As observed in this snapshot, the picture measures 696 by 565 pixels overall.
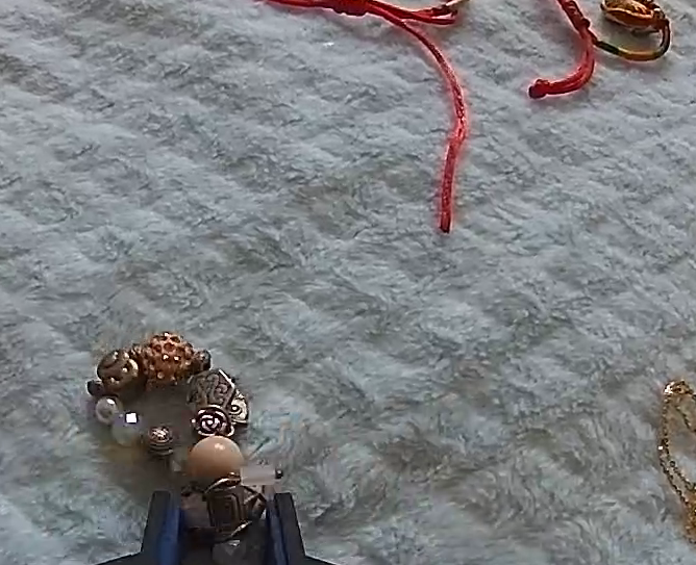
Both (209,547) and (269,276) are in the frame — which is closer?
(209,547)

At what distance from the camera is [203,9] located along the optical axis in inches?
7.67

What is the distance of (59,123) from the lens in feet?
0.554

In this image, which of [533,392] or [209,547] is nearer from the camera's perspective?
[209,547]

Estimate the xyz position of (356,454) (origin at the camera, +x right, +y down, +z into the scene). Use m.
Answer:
(0.002, 0.034, 0.124)

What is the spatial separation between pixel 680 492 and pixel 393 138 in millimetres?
112

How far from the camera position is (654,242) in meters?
0.158

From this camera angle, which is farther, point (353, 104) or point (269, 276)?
point (353, 104)

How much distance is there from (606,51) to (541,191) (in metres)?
0.079

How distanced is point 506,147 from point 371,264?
0.055 metres

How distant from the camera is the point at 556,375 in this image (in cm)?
13.6

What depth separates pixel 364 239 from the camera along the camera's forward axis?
5.94 inches

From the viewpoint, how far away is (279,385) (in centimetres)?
13.1

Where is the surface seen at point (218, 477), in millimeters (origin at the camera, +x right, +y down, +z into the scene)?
(-24, 36, 114)

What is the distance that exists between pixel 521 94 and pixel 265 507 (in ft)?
0.453

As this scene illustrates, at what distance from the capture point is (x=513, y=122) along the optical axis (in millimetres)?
175

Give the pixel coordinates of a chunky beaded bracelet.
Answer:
(174, 390)

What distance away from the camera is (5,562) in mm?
105
